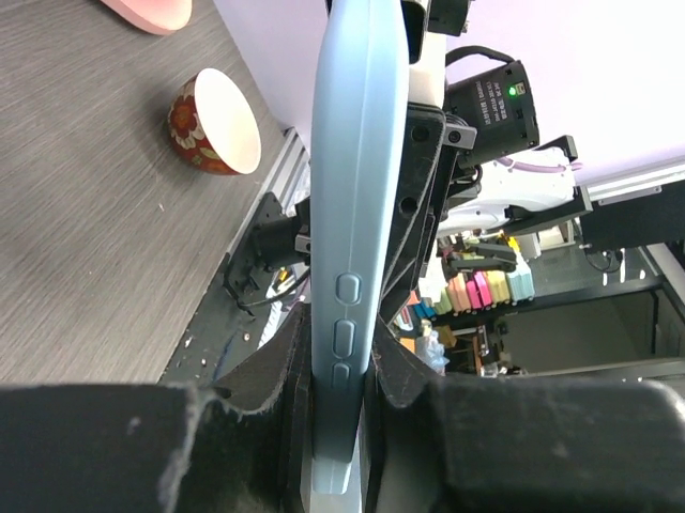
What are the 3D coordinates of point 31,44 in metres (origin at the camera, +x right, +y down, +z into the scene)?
(-0.247, -0.170, 0.329)

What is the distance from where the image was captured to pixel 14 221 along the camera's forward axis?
0.29 meters

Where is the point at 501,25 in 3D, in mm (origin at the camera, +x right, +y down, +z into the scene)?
(232, -344, 611)

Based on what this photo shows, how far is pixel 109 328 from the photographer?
1.106 feet

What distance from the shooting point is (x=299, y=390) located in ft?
0.25

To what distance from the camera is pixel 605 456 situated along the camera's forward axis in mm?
31

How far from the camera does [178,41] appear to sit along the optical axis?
51.2cm

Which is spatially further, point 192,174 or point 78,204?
point 192,174

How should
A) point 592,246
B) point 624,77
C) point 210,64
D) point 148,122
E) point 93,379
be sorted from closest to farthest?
point 93,379, point 148,122, point 210,64, point 624,77, point 592,246

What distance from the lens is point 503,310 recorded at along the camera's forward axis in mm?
4978

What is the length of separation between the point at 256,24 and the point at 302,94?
0.433ft

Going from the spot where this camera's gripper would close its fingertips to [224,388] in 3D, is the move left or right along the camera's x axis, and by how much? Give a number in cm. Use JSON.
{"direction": "left", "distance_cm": 1.7}

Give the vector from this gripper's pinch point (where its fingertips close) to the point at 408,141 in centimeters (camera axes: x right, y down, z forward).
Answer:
(3.3, -7.1, 4.1)

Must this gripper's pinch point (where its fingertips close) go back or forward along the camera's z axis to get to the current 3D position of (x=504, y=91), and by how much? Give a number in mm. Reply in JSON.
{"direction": "forward", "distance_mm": 118}

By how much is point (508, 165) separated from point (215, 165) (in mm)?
297

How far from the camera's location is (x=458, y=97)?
0.27 meters

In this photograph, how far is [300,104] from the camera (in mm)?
749

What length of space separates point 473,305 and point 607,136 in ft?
14.30

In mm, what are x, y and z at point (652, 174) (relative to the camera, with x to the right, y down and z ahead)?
(562, -153, 756)

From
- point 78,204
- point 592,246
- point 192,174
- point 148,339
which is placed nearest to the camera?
point 78,204

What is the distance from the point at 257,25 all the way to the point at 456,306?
14.810 feet

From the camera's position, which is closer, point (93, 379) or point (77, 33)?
point (93, 379)

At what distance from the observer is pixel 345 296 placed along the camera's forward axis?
7.9 centimetres

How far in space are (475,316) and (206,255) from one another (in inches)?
181.93

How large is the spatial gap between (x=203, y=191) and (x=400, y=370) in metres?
0.46

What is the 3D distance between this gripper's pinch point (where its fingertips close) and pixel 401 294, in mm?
93

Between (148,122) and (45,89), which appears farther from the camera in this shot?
(148,122)
